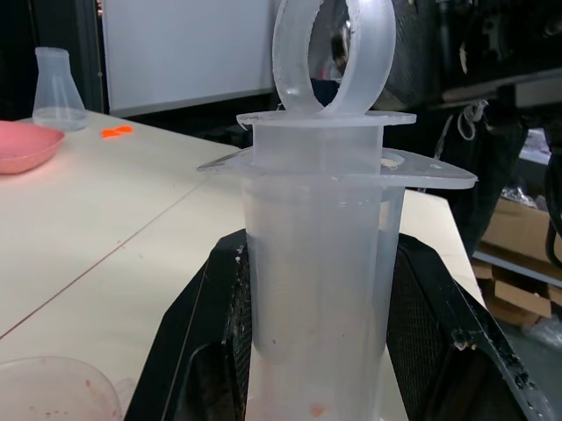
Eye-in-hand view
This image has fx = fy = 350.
nearest pick (the syringe located at x=318, y=264, pixel x=107, y=247) - The syringe located at x=318, y=264
pixel x=299, y=283 z-depth - 3.0 inches
sensor-to-pixel x=335, y=269 distance - 2.9 inches
Euclidean the syringe located at x=318, y=264–pixel x=363, y=113 - 1.3 inches
farther-by pixel x=536, y=119 vs pixel x=294, y=323 - 1.0 inches
distance pixel x=299, y=283 to pixel x=536, y=119 - 3.5 inches
depth of pixel x=363, y=113 - 2.9 inches
